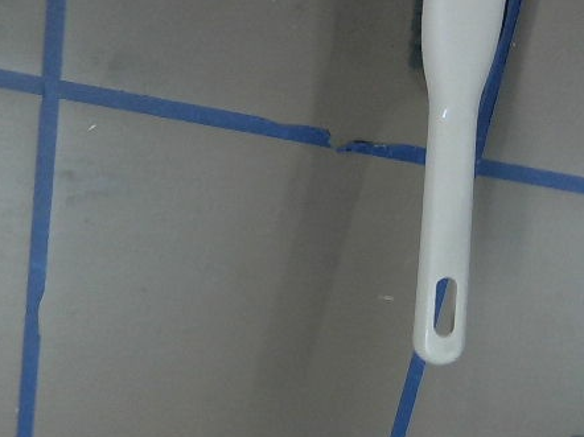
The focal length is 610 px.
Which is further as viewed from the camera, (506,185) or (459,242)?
(506,185)

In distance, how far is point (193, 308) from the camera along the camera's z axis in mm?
378

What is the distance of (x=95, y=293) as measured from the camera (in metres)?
0.375

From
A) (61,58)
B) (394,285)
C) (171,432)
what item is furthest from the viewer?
(171,432)

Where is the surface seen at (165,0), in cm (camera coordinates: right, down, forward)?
(-6.6, -11.5, 32.8)

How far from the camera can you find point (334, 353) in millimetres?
386

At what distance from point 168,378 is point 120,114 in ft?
0.545

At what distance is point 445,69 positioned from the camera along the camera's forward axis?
28.2 centimetres

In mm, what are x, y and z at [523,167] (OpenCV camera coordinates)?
(136, -30, 351)

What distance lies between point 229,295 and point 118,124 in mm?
118

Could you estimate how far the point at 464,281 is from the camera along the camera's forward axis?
11.29 inches

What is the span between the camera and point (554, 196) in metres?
0.355

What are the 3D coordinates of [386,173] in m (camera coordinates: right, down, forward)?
(0.055, -0.026, 0.353)

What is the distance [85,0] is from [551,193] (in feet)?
0.924

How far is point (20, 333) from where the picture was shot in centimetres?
38.3

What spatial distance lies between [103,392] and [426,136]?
0.256 metres

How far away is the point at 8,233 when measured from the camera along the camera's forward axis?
0.365 meters

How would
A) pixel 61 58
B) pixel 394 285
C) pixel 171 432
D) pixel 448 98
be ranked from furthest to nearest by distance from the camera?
pixel 171 432 → pixel 394 285 → pixel 61 58 → pixel 448 98

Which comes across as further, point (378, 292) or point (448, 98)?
point (378, 292)

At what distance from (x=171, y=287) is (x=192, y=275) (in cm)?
1.5

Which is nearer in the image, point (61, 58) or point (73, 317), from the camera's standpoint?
point (61, 58)

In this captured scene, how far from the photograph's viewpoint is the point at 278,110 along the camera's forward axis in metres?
0.343

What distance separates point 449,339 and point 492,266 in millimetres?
98
